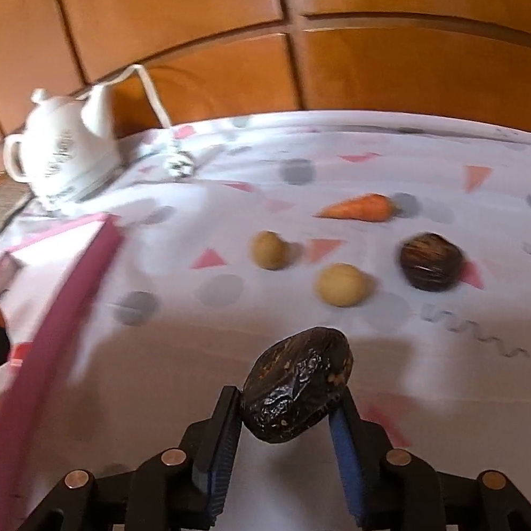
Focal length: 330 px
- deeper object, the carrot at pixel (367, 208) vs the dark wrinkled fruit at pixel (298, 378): the carrot
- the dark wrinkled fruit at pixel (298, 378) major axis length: 0.043m
